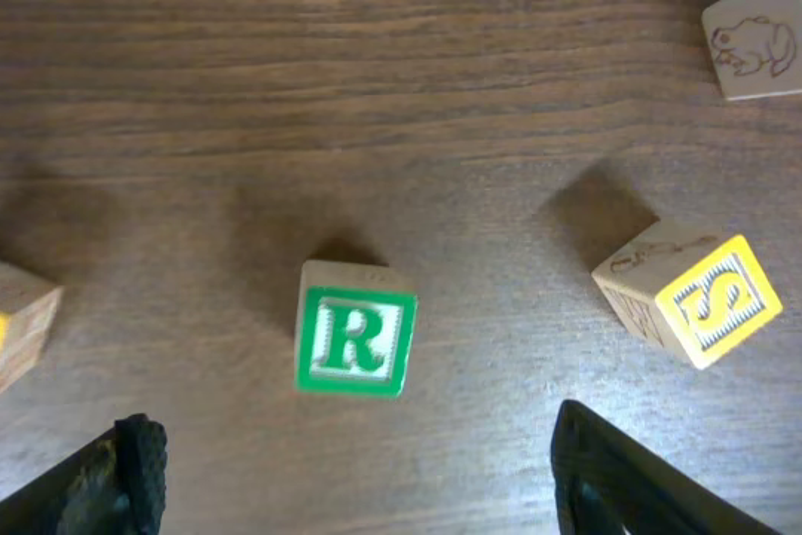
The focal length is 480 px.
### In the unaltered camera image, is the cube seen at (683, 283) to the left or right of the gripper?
right

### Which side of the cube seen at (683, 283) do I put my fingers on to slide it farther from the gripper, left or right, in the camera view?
left

